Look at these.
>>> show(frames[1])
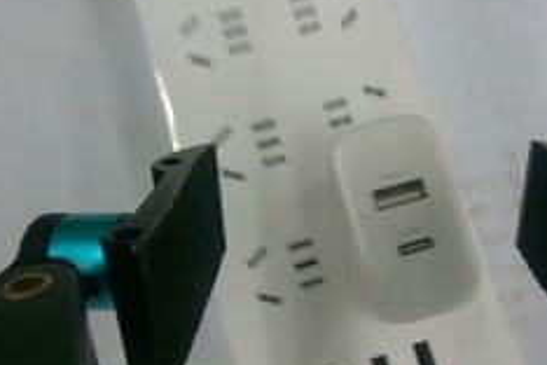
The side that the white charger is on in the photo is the right.
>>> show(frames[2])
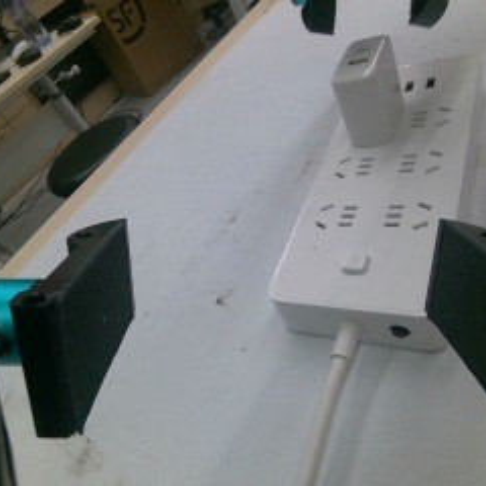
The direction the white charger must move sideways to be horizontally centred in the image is left.
